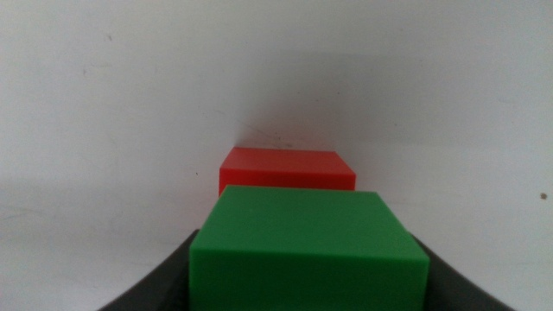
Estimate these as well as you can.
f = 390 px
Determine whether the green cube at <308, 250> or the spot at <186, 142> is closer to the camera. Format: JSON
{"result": "green cube at <308, 250>"}
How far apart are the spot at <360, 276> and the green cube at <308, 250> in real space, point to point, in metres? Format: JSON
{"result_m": 0.012}
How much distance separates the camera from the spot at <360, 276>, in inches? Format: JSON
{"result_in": 3.2}
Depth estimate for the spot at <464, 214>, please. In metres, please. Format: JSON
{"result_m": 0.189}
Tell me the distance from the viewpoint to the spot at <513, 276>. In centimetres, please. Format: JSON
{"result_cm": 19.3}
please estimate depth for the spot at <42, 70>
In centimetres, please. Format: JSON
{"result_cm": 17.7}
